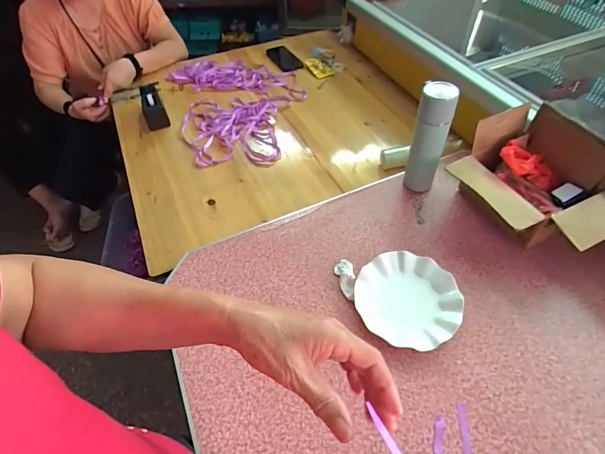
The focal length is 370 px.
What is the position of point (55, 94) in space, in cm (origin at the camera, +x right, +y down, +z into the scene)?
(-87.1, -46.6, 130.9)

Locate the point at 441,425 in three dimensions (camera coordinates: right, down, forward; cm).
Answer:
(20.7, 29.4, 55.5)

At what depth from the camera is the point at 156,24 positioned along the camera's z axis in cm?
136.6

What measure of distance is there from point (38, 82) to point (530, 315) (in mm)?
1622

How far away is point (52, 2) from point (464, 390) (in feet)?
5.351

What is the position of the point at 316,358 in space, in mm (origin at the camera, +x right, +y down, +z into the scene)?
(12, 104, 297)

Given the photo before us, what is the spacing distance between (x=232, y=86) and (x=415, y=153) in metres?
0.719

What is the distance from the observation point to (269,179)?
960mm

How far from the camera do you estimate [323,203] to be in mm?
837

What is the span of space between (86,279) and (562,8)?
91.37 inches

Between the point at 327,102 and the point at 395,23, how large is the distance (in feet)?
0.983

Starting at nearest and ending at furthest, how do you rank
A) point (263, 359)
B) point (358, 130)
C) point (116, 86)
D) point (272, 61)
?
point (263, 359), point (358, 130), point (116, 86), point (272, 61)

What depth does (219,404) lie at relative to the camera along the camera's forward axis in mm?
587

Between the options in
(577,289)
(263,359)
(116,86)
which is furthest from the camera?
(116,86)

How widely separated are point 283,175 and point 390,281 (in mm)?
420

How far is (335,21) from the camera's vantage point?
6.822 feet

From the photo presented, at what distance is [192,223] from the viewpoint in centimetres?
85.8

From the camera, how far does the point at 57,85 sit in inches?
51.71

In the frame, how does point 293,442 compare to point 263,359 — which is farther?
point 293,442

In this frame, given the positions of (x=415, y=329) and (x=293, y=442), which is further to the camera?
(x=415, y=329)

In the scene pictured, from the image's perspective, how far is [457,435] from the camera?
1.791 feet

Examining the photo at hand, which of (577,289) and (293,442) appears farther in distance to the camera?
(577,289)

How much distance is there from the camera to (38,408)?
0.200 meters
